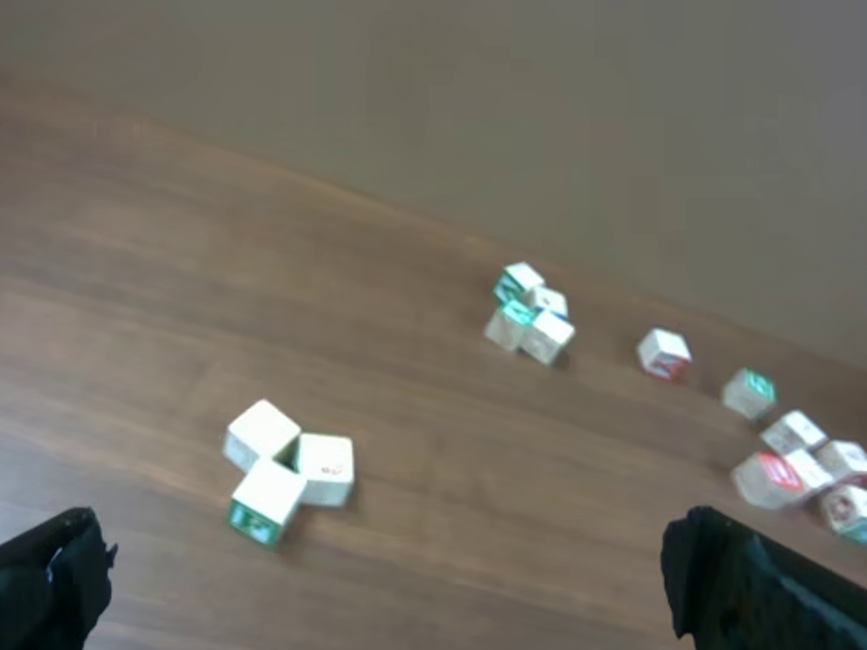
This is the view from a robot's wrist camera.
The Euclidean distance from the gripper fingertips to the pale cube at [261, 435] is 0.25 meters.
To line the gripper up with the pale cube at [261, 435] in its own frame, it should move 0.08 meters to the left and 0.13 meters down.
